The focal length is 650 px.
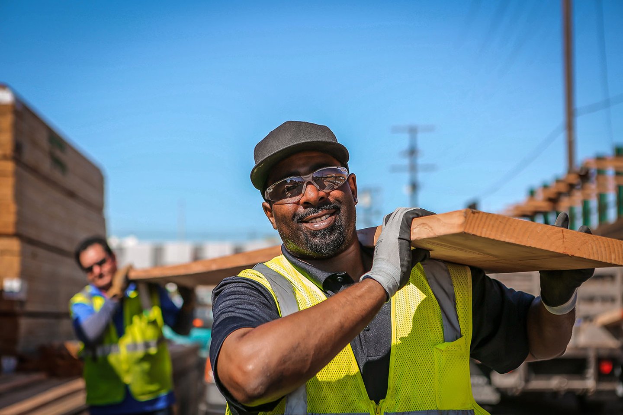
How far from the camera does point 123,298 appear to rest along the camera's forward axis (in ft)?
16.3

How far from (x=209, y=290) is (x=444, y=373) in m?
13.4

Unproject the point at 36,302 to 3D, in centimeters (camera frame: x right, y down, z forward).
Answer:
(-283, 98, 664)

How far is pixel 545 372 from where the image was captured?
28.4 feet

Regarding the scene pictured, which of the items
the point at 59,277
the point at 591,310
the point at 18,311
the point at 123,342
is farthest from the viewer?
the point at 591,310

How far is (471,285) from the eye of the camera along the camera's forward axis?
237cm

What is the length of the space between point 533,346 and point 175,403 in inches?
146

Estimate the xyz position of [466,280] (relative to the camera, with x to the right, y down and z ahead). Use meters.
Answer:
(0.57, 0.27, 2.37)

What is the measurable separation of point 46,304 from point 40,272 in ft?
1.26

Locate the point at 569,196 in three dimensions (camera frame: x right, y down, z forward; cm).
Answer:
(450, -19, 1129)

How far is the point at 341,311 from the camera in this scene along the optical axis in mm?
1768

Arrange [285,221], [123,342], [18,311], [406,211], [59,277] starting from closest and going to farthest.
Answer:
[406,211]
[285,221]
[123,342]
[18,311]
[59,277]

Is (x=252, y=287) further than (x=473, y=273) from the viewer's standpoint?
No

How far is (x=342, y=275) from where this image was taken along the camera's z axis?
2314 mm

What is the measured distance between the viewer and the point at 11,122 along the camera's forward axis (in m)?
6.07

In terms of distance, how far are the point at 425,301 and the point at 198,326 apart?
34.3 feet

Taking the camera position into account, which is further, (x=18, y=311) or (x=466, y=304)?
(x=18, y=311)

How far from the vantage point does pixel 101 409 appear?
4699 mm

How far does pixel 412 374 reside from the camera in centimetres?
209

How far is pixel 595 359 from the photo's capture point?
8555 millimetres

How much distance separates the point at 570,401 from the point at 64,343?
864cm

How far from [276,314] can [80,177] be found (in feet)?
23.7

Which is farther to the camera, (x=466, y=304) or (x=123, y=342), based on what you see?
(x=123, y=342)
